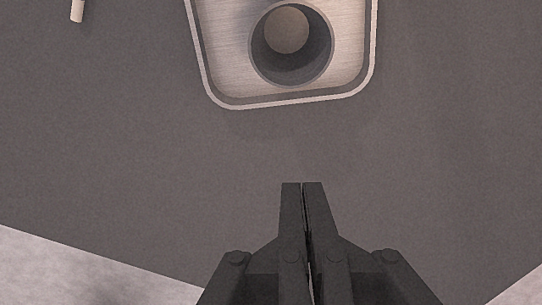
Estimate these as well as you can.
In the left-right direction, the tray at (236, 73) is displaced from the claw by 52 mm to the left.
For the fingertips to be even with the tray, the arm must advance 278 mm.
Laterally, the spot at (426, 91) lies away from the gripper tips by 178 mm to the right.
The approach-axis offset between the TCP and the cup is 275 mm.
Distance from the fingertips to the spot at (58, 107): 397 mm.
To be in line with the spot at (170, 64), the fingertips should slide 128 mm to the left.
